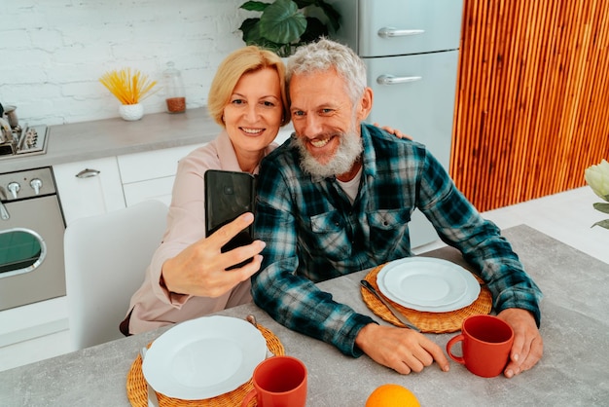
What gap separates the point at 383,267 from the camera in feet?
3.97

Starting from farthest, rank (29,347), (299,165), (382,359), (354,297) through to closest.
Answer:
(29,347)
(299,165)
(354,297)
(382,359)

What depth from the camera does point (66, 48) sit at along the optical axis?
2.46m

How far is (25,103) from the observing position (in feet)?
8.09

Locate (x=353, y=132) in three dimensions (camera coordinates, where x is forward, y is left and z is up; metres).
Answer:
(1.33, -0.14, 0.20)

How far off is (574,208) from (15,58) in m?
3.68

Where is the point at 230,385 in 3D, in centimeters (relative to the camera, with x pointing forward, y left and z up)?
(85, 14, -33)

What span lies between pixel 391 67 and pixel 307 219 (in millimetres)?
1339

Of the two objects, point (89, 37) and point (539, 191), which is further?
point (539, 191)

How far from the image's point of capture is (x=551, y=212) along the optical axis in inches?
132

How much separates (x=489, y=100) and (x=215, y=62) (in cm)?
175

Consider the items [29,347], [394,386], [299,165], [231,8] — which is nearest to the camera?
[394,386]

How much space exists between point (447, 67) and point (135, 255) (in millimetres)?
1931

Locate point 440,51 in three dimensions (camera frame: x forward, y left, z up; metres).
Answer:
(2.47, -0.72, 0.81)

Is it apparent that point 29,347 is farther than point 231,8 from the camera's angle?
No

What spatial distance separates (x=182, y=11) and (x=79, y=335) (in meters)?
1.98

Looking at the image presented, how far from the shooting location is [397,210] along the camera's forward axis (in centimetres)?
138

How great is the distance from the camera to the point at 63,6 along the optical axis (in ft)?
7.83

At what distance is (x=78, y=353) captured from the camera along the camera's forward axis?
959mm

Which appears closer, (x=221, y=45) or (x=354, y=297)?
(x=354, y=297)

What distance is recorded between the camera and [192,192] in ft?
3.99

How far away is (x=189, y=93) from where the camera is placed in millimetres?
2781

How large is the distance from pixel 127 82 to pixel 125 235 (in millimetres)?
1454
